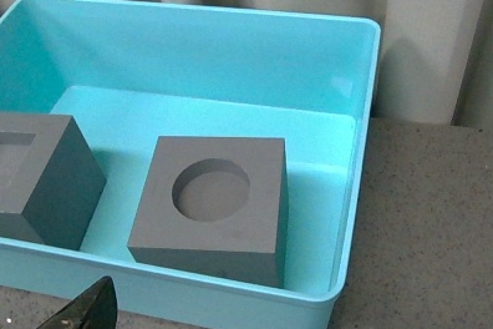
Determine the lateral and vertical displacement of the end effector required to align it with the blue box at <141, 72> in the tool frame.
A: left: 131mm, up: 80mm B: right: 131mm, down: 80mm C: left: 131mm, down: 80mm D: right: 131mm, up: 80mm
C
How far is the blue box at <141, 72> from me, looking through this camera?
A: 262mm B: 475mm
B
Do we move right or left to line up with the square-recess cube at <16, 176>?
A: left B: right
A
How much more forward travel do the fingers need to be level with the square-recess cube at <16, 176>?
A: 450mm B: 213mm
B
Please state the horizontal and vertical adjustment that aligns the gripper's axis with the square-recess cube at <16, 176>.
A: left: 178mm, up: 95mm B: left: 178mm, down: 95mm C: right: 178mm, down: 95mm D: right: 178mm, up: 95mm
B
